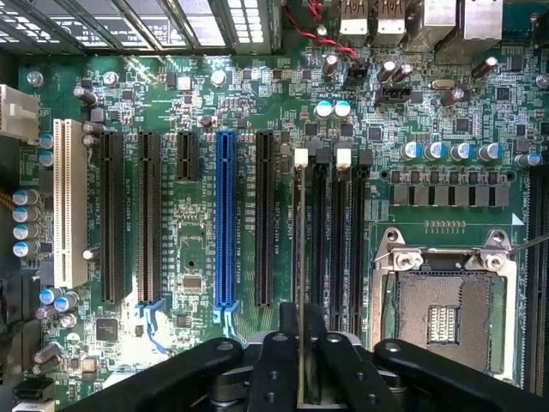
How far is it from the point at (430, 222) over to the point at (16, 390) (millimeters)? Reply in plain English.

From the point at (430, 222) to the point at (16, 390) it is 240 mm.

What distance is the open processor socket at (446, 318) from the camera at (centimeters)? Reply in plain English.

The range from the camera to the open processor socket at (446, 318) is 17.8 cm.

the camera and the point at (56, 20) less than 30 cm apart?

yes

